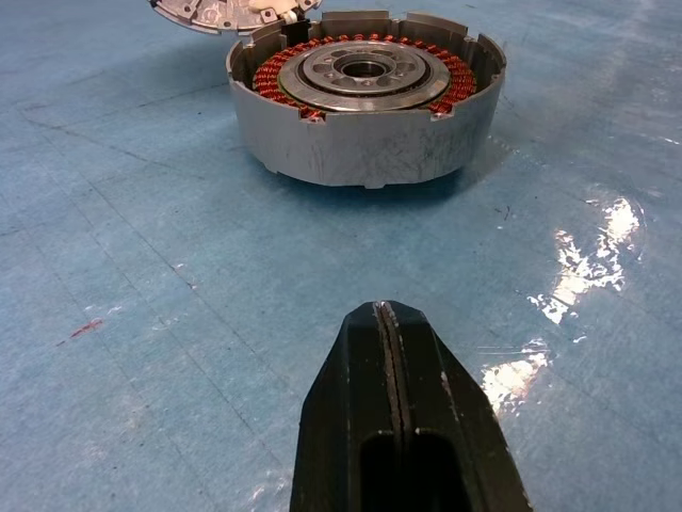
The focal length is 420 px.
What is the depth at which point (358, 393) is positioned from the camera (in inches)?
2.64

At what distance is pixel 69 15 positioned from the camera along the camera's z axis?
259mm

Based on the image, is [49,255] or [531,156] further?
[531,156]

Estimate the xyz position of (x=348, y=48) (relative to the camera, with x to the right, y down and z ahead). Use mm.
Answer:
(2, -83, 162)

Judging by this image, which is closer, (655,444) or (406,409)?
(406,409)

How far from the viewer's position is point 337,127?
0.119 meters

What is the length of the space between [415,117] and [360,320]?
0.063 metres

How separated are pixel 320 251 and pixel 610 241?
9.2 cm

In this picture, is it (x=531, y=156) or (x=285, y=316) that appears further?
(x=531, y=156)

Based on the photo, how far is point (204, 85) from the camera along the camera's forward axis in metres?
0.198

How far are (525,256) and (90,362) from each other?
124 mm

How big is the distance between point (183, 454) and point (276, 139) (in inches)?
3.55

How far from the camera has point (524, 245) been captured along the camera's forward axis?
13.0 centimetres

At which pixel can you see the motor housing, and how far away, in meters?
[364,100], 0.135 meters

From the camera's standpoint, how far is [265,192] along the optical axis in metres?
0.146

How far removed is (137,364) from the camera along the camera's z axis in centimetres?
10.2

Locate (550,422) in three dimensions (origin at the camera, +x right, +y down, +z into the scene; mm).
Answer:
(47, 36, 94)

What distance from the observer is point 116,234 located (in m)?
0.132
